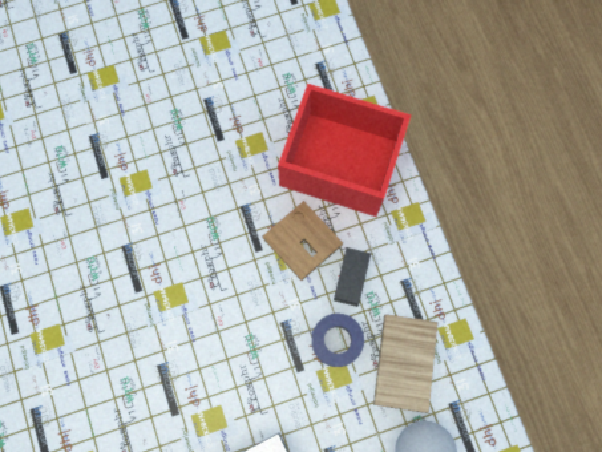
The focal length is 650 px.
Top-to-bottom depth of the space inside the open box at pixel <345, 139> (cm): 6.7
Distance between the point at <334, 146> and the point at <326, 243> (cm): 12.8
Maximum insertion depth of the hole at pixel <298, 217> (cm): 0.5
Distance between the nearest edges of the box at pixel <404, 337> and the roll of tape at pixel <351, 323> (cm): 2.1
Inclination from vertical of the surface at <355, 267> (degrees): 90
